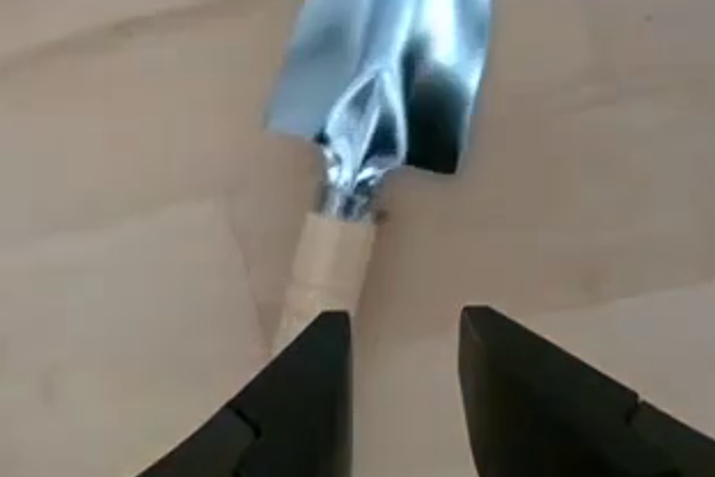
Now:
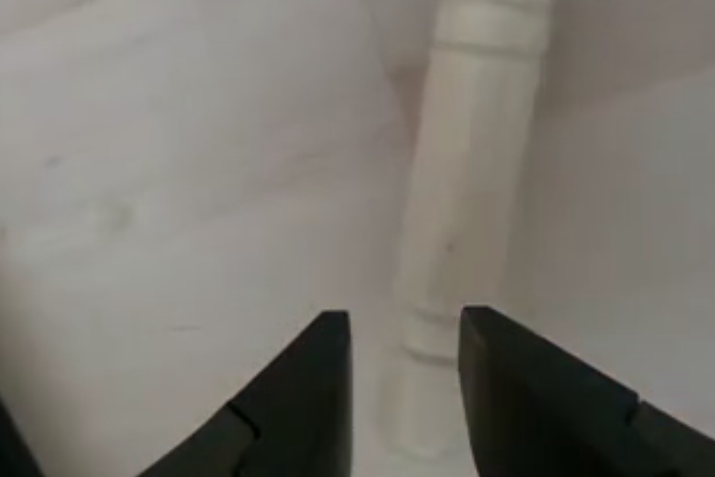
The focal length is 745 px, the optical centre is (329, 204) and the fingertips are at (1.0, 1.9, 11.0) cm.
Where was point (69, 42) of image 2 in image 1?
[25, 261]
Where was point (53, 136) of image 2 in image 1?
[2, 323]
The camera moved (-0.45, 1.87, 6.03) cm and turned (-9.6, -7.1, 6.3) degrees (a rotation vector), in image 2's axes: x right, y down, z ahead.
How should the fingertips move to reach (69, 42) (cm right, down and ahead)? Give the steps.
Same point in image 1: (25, 261)
Lens distortion: small
Corrected for the turn = (25, 261) rotated by (9.6, 7.1, -6.3) degrees = (129, 163)
Parallax in y = 163 - 42 = 121 px
Pixels from centre = 163 - 204 = -41 px
Depth = (focal length * move down - pixels from centre * move ahead) / parallax = (745 * 1.87 - (-41) * 6.03) / 121 = (1393.15 - (-247.23)) / 121 = 1640.38 / 121 = 13.6 cm
Right of the camera = (x - centre x) * depth / focal length = (69 - 329) * 13.6 / 745 = -4.7 cm
Down from the camera = (y - centre y) * depth / focal length = (42 - 204) * 13.6 / 745 = -3.0 cm
Offset = (right, down, depth) - fingertips = (-4.7, -3.0, 13.6) - (1.0, 1.9, 11.0) = (-5.7, -4.9, 2.6) cm
Between the fingers? no
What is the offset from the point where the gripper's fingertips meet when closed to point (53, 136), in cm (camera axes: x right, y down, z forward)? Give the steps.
Same point in image 1: (2, 323)
Lens distortion: small
Corrected for the turn = (2, 323) rotated by (9.6, 7.1, -6.3) degrees = (118, 223)
Parallax in y = 223 - 136 = 87 px
Pixels from centre = 223 - 204 = 19 px
Depth = (focal length * move down - pixels from centre * move ahead) / parallax = (745 * 1.87 - 19 * 6.03) / 87 = (1393.15 - 114.57) / 87 = 1278.58 / 87 = 14.7 cm
Right of the camera = (x - centre x) * depth / focal length = (53 - 329) * 14.7 / 745 = -5.4 cm
Down from the camera = (y - centre y) * depth / focal length = (136 - 204) * 14.7 / 745 = -1.3 cm
Offset = (right, down, depth) - fingertips = (-5.4, -1.3, 14.7) - (1.0, 1.9, 11.0) = (-6.4, -3.2, 3.7) cm
Between the fingers? no
